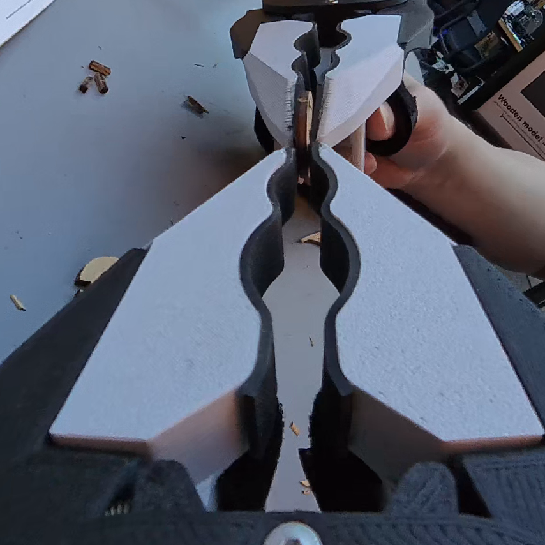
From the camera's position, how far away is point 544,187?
0.41 meters

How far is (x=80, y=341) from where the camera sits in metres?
0.08

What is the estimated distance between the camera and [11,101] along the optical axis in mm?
180

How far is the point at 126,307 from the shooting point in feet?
0.28

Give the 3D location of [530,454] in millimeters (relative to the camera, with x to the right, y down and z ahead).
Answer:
(32, 22, 65)

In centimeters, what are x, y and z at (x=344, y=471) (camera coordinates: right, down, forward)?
(2.7, 6.8, 19.4)

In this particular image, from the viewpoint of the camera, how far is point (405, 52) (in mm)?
182

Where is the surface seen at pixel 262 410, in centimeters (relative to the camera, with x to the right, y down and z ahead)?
(-0.1, 1.9, 8.1)

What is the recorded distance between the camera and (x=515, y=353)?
0.07 m

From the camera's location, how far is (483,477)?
0.06 m

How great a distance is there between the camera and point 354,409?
0.239 feet

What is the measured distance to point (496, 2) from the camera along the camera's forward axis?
325.3 cm
